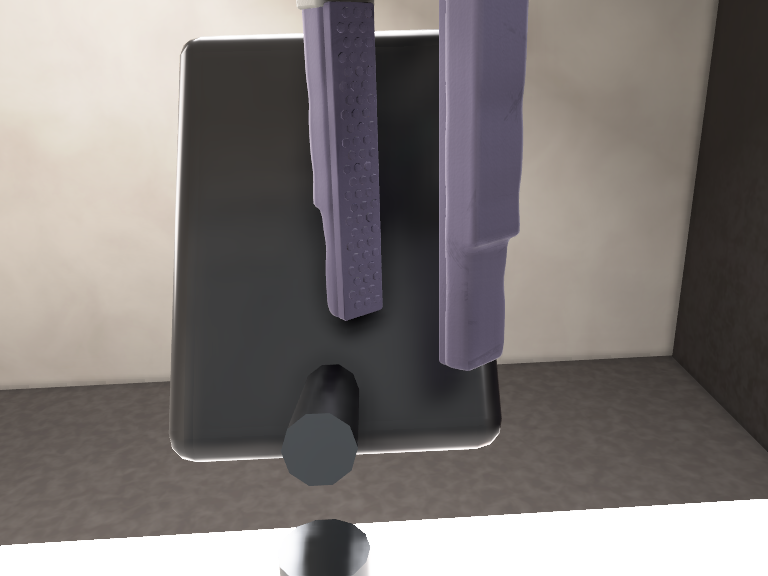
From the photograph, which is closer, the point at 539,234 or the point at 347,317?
the point at 347,317

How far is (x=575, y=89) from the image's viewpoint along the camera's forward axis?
2446 mm

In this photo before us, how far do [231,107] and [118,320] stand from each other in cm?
257.4

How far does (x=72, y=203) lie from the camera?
248.7 cm

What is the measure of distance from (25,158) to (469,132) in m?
2.618

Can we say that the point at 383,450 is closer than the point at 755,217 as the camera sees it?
Yes

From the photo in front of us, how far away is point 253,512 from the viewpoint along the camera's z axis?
199.3 centimetres

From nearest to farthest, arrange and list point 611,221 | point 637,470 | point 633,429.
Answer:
1. point 637,470
2. point 633,429
3. point 611,221

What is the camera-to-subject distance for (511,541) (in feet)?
1.950

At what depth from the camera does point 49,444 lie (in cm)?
235.4

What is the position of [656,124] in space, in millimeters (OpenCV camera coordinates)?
(982, -589, 2506)

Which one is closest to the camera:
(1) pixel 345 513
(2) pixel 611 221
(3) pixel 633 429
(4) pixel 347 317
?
(4) pixel 347 317

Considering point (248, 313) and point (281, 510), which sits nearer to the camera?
point (248, 313)

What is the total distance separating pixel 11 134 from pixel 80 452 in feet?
3.645

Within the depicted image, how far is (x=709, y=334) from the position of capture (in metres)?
2.525

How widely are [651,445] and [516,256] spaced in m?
0.830

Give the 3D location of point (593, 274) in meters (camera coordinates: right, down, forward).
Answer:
(0.812, -0.052, 2.697)

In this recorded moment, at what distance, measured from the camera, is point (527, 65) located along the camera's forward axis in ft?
7.900

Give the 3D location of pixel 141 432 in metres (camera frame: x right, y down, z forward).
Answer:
(-0.840, 0.500, 2.408)

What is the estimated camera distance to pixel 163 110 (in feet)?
7.848

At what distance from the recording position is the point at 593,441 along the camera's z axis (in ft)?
7.479

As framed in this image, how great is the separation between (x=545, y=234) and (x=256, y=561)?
2.212m

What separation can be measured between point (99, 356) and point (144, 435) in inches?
19.06
